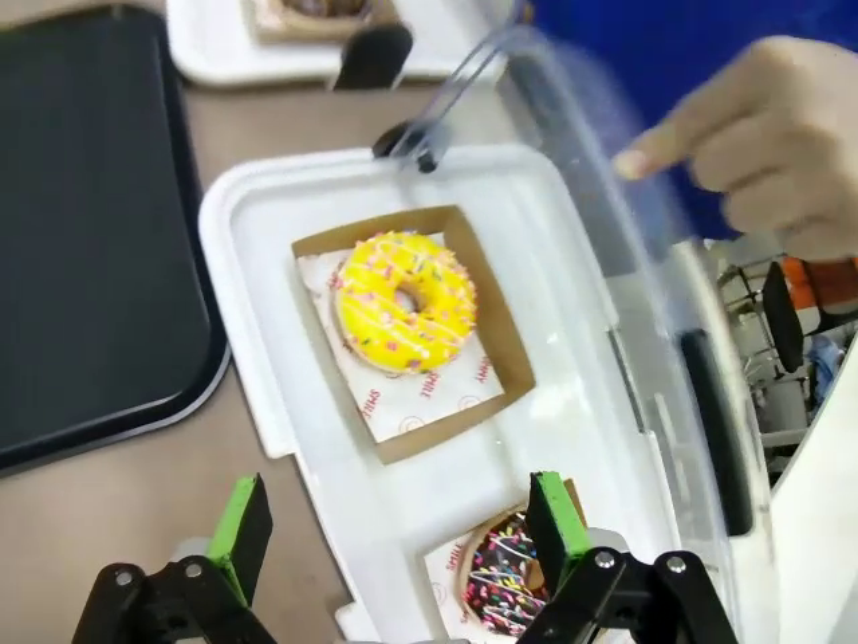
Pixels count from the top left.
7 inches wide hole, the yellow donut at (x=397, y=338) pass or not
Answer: yep
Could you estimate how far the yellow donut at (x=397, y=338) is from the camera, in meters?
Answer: It's roughly 0.289 meters from the lens.
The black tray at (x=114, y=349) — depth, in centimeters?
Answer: Its depth is about 25.0 centimeters.
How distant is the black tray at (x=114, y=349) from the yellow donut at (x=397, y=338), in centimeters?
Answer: They're about 17.6 centimeters apart.
